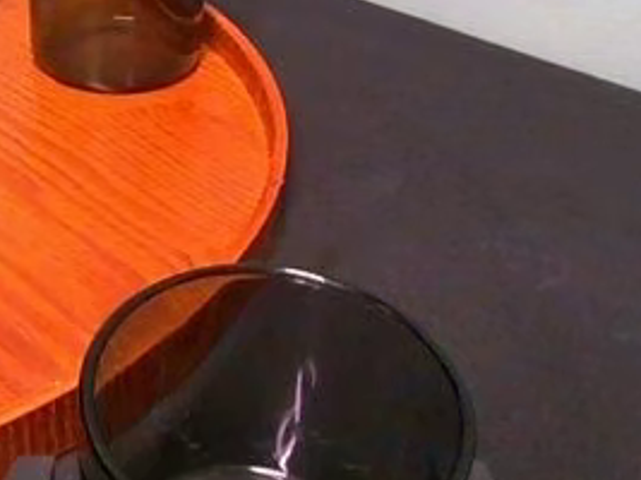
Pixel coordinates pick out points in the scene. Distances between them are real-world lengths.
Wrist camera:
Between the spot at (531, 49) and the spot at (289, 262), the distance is 210 mm.
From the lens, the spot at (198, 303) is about 181 mm away.
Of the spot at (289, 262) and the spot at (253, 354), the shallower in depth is the spot at (253, 354).
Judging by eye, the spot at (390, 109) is 366 mm from the camera.
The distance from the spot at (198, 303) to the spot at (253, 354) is 16 mm.
